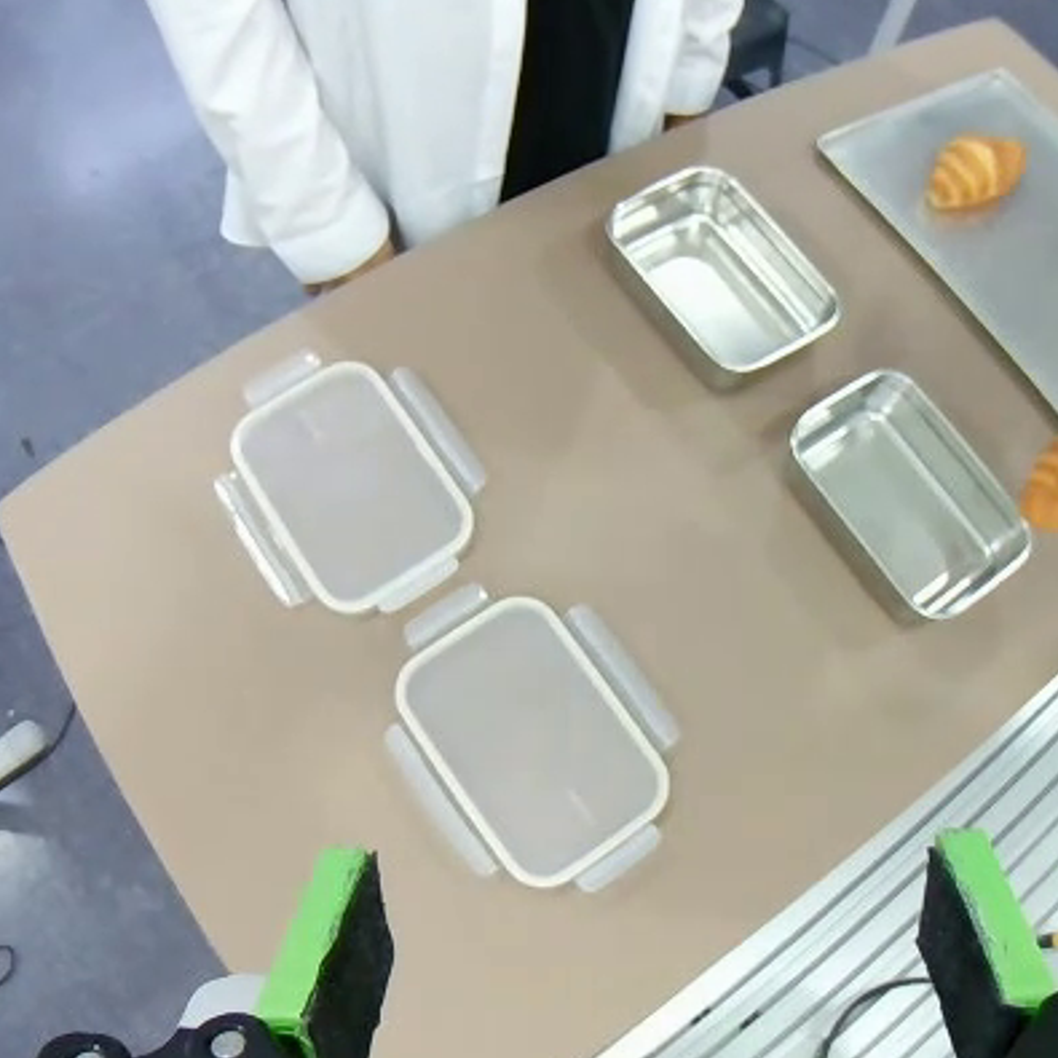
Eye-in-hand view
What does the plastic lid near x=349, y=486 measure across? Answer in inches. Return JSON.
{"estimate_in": 5.3}
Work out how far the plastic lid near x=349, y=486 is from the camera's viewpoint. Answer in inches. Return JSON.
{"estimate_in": 27.4}
